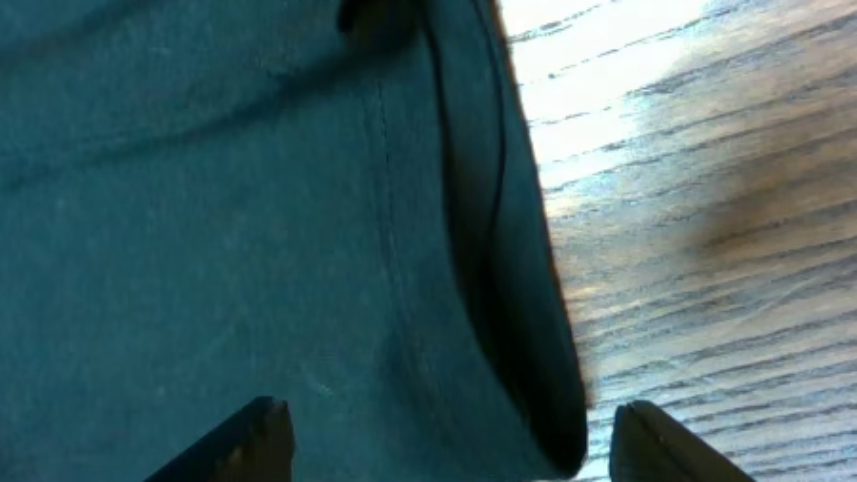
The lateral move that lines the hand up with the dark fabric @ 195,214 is three inches left.
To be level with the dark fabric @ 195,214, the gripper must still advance three inches.
